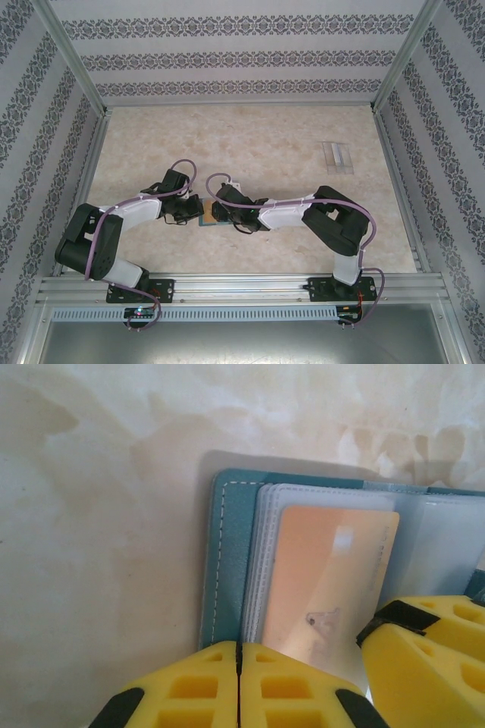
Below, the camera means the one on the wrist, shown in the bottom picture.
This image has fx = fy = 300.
In end-effector terms, how much left/right and up/down until the tool tip points at the tan-orange credit card seen at <326, 577>? Use cm. right 2.9 centimeters and up 2.0 centimeters
How far ahead of the fingertips is the tan-orange credit card seen at <326, 577>, measured along the gripper's pointing direction? Use cm. 1.6 centimeters
